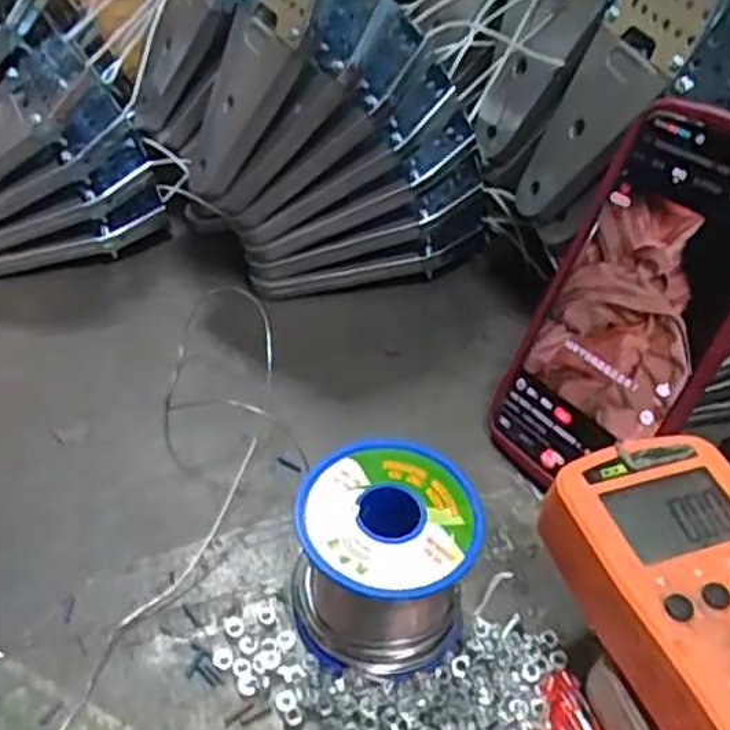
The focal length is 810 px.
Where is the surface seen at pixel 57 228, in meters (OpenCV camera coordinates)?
(-0.181, -0.080, 0.465)

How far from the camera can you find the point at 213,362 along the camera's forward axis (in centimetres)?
43.9

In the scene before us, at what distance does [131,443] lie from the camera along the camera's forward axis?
0.386 m

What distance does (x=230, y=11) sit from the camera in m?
0.425

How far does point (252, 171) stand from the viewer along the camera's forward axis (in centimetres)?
41.9

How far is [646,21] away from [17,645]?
39.5 cm

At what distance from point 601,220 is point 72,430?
0.878ft

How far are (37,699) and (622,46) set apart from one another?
1.270 ft

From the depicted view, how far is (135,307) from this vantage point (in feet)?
1.535

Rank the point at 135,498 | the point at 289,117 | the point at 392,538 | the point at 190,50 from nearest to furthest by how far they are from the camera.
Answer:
1. the point at 392,538
2. the point at 135,498
3. the point at 289,117
4. the point at 190,50

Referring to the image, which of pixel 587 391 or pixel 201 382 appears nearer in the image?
pixel 587 391

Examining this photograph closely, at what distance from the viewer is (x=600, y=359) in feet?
1.177

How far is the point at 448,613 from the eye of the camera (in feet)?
0.977

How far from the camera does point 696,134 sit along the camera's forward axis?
13.16 inches

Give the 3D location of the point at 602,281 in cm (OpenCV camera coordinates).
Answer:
(10.5, -3.7, 36.2)

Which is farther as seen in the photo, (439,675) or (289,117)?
(289,117)

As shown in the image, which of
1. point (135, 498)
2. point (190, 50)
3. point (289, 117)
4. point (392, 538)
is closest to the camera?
point (392, 538)

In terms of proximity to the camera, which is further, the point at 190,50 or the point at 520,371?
the point at 190,50

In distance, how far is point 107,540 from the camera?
34.5cm

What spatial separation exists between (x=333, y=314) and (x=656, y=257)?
0.635 feet

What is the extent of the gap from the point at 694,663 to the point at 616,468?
0.230 ft

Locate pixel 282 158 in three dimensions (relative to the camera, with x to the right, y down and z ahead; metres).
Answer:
(-0.043, -0.107, 0.417)
